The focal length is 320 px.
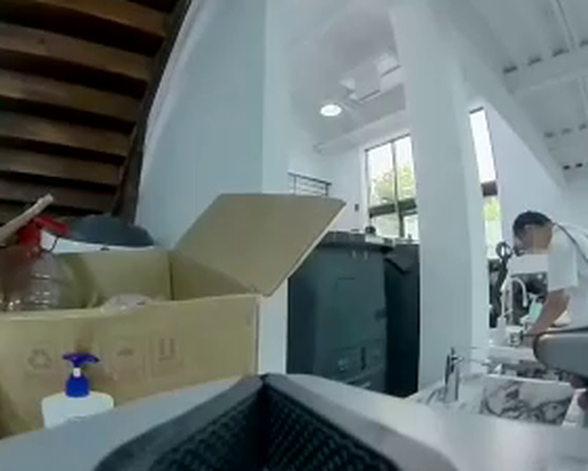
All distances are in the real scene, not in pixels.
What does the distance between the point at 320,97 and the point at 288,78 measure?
520.7cm

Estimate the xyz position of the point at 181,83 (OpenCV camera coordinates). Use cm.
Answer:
(-63.0, -88.0, 163.2)

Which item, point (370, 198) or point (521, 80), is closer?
point (521, 80)

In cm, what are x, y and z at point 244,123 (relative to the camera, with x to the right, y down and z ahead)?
(-15.7, -37.0, 99.3)

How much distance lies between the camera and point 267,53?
94.2cm

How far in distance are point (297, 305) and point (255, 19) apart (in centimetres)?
104.6

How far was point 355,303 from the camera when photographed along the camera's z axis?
120.6 centimetres

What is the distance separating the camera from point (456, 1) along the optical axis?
1.74 m

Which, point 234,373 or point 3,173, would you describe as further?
point 3,173

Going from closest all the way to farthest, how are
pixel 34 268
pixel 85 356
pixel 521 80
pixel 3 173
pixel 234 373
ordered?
1. pixel 85 356
2. pixel 234 373
3. pixel 34 268
4. pixel 3 173
5. pixel 521 80

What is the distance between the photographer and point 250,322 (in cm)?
52.9

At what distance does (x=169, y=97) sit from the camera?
1.83m

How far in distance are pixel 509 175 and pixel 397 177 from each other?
2.06m

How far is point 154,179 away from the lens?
187.0cm

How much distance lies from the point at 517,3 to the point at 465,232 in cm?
182.6

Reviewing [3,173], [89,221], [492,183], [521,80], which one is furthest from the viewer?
[492,183]

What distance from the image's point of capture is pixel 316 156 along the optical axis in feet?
22.80

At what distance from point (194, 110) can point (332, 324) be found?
1.14 m

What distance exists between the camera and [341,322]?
1.14 m

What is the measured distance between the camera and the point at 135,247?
1211 millimetres

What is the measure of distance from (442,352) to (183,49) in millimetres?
2138

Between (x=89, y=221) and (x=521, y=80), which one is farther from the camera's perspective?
(x=521, y=80)

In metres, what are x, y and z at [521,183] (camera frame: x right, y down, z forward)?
(3.969, -0.855, 4.961)
